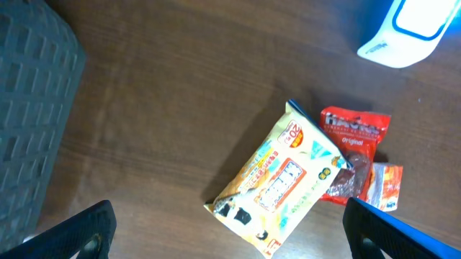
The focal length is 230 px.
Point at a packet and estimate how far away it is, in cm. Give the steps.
Position in the image: (261, 206)
Edges: (234, 231), (321, 131)
Size in the image = √((321 - 234)² + (231 - 131)²) = 133 px
True size ≈ 19.7 cm
Depth = focal length · true size / size in the image = 230 · 19.7 / 133 = 34.1 cm
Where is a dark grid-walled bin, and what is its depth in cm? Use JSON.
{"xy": [42, 55], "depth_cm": 23.7}
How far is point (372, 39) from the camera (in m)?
0.348
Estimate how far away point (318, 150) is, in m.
0.342
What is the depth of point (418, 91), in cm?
40.3
